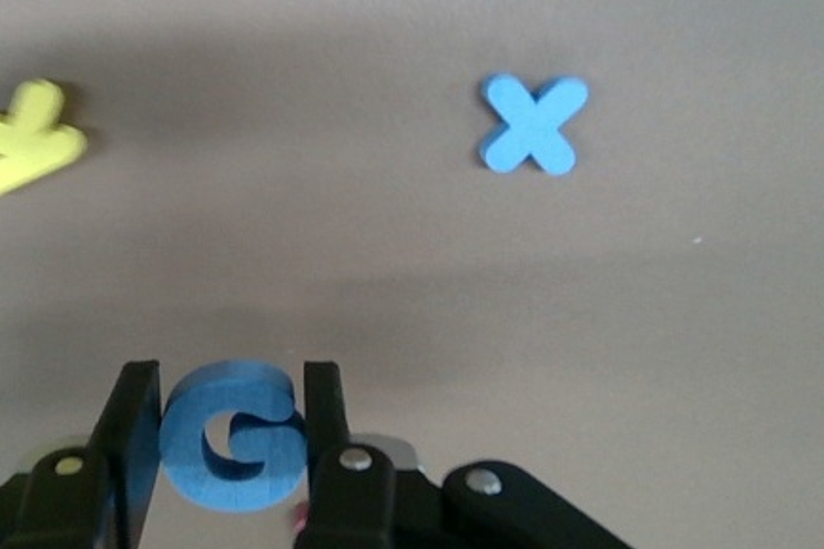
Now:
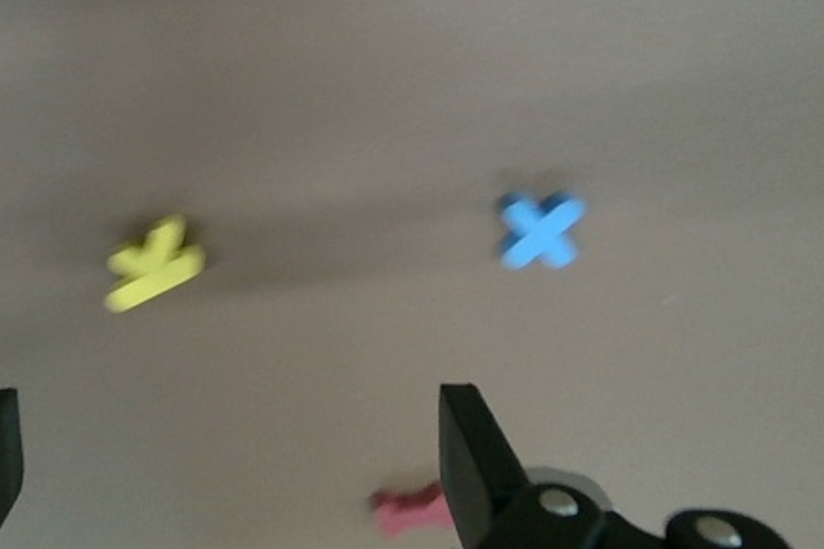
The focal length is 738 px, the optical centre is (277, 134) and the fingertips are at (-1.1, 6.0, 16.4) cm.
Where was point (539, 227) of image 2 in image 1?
[529, 117]
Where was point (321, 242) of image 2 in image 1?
[244, 124]
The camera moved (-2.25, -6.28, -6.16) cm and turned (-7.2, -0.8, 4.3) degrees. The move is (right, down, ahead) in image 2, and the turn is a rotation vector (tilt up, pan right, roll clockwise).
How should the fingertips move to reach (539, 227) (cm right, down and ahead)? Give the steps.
Match in image 1: (529, 117)
Lens distortion: small
With the camera's turn undone = (529, 117) rotated by (7.2, 0.8, -4.3) degrees = (538, 4)
Shift in y = 4 − 227 = -223 px
Pixels from centre = 4 − 134 = -130 px
Depth = (focal length × move down − pixels from centre × move ahead) / shift = (738 × (-6.28) − (-130) × (-6.16)) / (-223) = (-4634.64 − 800.8) / (-223) = -5435.44 / (-223) = 24.4 cm
Right of the camera = (x − centre x) × depth / focal length = (539 − 277) × 24.4 / 738 = 8.7 cm
Down from the camera = (y − centre y) × depth / focal length = (227 − 134) × 24.4 / 738 = 3.1 cm
Offset = (right, down, depth) − fingertips = (8.7, 3.1, 24.4) − (-1.1, 6.0, 16.4) = (9.8, -2.9, 8.0) cm
Between the fingers? no
